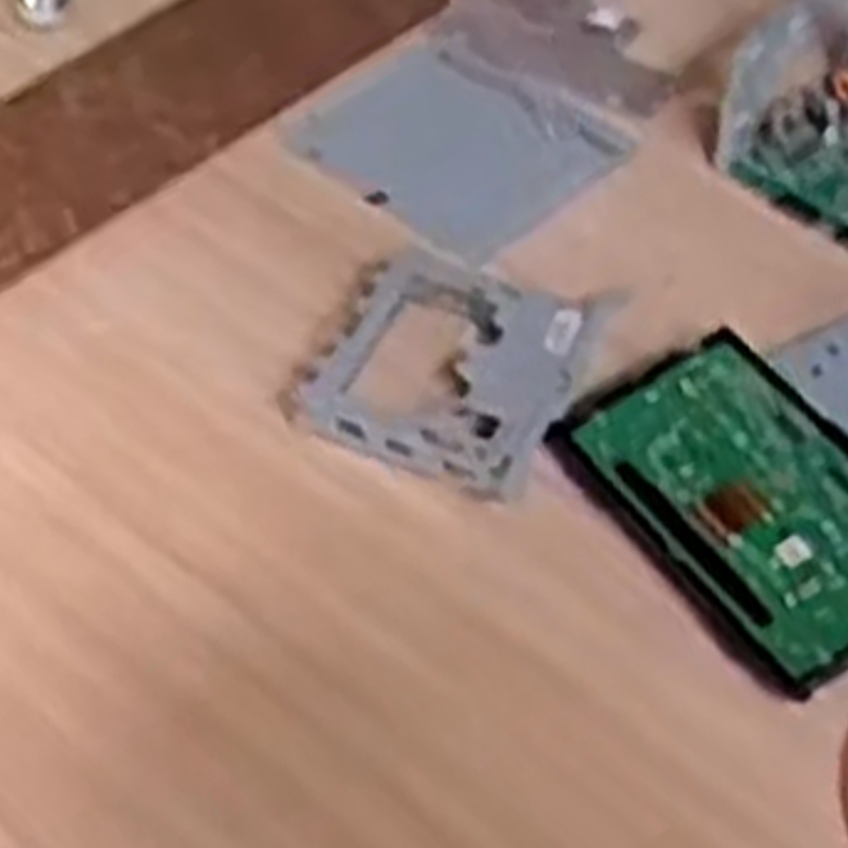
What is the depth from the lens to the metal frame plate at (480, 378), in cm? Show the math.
Opposite edges: (286, 410), (622, 298)
Real span across the line of sight ≈ 20.2 cm
Span in the image = √((622 − 286)² + (410 − 298)²) = 354 px
Focal length ≈ 1870 px
Distance from the camera = focal length × real span ÷ span in the image = 1870 × 20.2 ÷ 354 = 106.7 cm
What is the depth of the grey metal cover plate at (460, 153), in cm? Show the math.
Opposite edges: (289, 130), (631, 148)
Real span across the line of sight ≈ 22.5 cm
Span in the image = √((631 − 289)² + (148 − 130)²) = 342 px
Distance from the camera = focal length × real span ÷ span in the image = 1870 × 22.5 ÷ 342 = 123.0 cm
